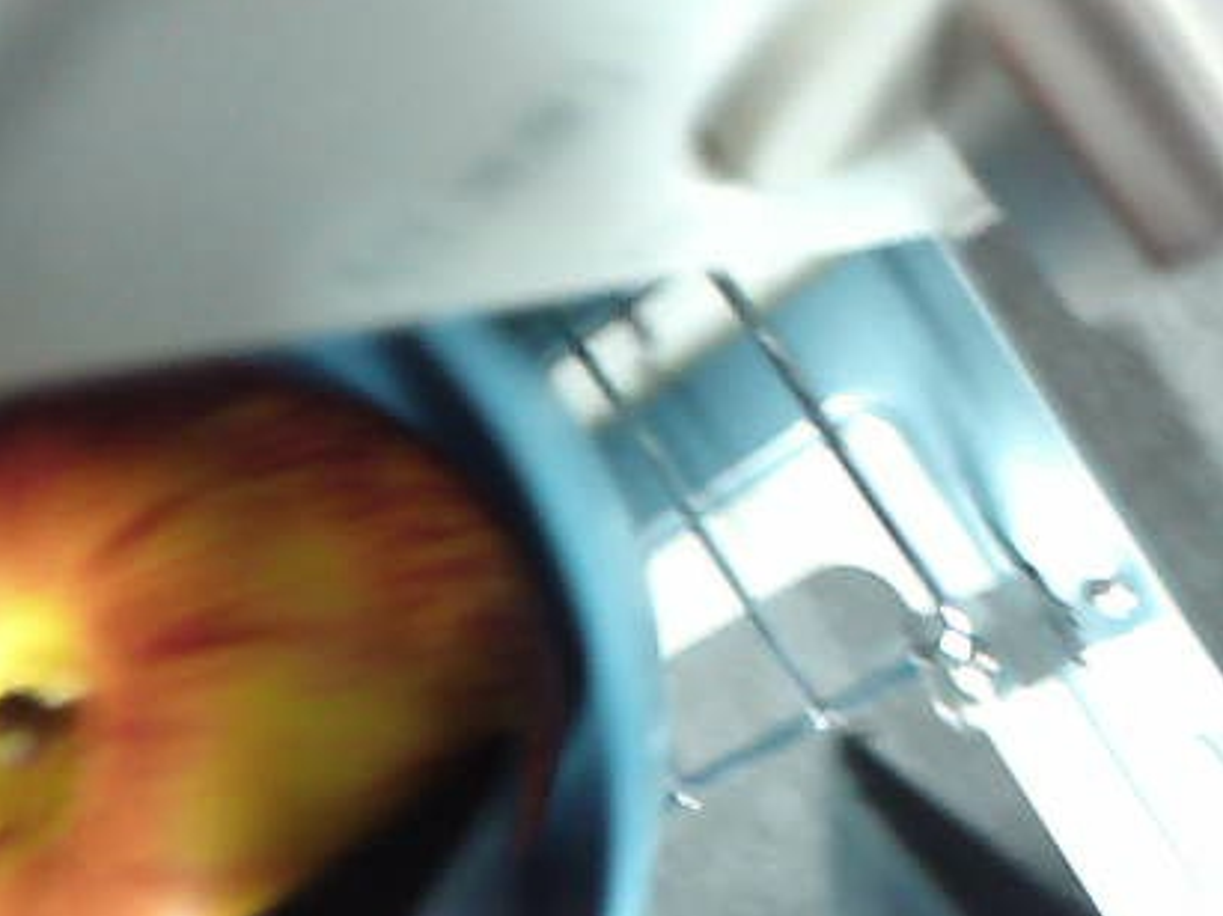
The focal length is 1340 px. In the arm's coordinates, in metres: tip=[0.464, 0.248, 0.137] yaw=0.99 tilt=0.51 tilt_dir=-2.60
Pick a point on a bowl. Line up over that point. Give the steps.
Bowl: pixel (599, 694)
Where the gripper would land: (680, 766)
Error right in the picture ≈ -0.005 m
Error up in the picture ≈ 0.009 m
Picture right, in the arm's axes = (cos(yaw), sin(yaw)) = (cos(0.99), sin(0.99)) = (0.549, 0.836)
Picture up, in the arm's axes = (-sin(yaw), cos(yaw)) = (-0.836, 0.549)
Move = error right * picture right + error up * picture up = -0.005 * (0.549, 0.836) + 0.009 * (-0.836, 0.549) = (-0.010, 0.001) m
Target = tip + move = (0.464, 0.248) + (-0.010, 0.001) = (0.454, 0.249) m
Distance to move = sqrt((-0.010)^2 + 0.001^2) = 0.010 m
Already lined up (within 0.02 m)? 0.010 < 0.02, so yes
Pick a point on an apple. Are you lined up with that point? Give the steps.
Apple: pixel (123, 694)
Where the gripper would land: (680, 766)
Error right in the picture ≈ -0.034 m
Error up in the picture ≈ 0.012 m
Picture right, in the arm's axes = (cos(yaw), sin(yaw)) = (cos(0.99), sin(0.99)) = (0.549, 0.836)
Picture up, in the arm's axes = (-sin(yaw), cos(yaw)) = (-0.836, 0.549)
Move = error right * picture right + error up * picture up = -0.034 * (0.549, 0.836) + 0.012 * (-0.836, 0.549) = (-0.029, -0.022) m
Target = tip + move = (0.464, 0.248) + (-0.029, -0.022) = (0.435, 0.226) m
Distance to move = sqrt((-0.029)^2 + (-0.022)^2) = 0.036 m
Lined up (within 0.02 m)? 0.036 >= 0.02, so no
